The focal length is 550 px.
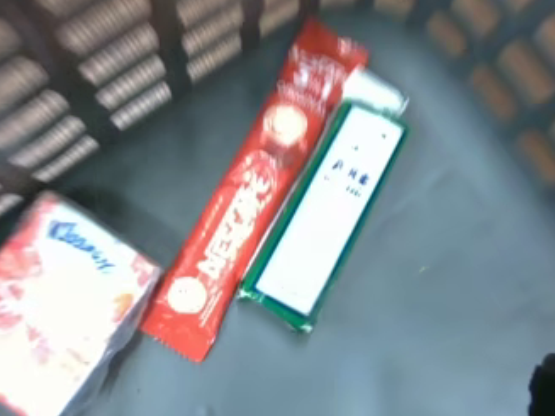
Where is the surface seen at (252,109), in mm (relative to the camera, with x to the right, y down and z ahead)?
(-11, -43, 242)

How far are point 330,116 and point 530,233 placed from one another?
0.349ft

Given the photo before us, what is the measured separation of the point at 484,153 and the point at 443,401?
0.365ft

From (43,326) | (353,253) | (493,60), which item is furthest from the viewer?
(353,253)

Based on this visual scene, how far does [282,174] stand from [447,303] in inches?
3.70

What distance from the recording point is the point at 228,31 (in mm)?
205

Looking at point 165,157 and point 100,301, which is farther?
point 165,157

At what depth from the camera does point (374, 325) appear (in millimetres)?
244

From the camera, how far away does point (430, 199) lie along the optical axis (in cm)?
25.1

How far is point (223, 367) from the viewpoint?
0.233 meters

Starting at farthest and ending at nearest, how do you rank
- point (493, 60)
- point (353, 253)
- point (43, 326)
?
point (353, 253) > point (493, 60) > point (43, 326)

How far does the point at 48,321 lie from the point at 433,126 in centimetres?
18.1

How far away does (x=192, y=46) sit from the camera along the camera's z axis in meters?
0.197

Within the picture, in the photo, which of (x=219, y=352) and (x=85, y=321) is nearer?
(x=85, y=321)

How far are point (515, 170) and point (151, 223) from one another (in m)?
0.162

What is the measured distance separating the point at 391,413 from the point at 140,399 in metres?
0.107

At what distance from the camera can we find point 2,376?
19.4 centimetres

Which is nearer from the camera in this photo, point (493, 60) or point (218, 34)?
point (218, 34)

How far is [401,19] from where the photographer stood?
0.242 meters

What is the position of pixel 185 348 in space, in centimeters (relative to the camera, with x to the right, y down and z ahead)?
(-3.8, 5.8, 22.7)

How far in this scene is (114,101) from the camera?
19.1 cm

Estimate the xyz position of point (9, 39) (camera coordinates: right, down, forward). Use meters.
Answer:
(-0.064, -0.040, 0.127)

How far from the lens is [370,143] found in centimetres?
22.5
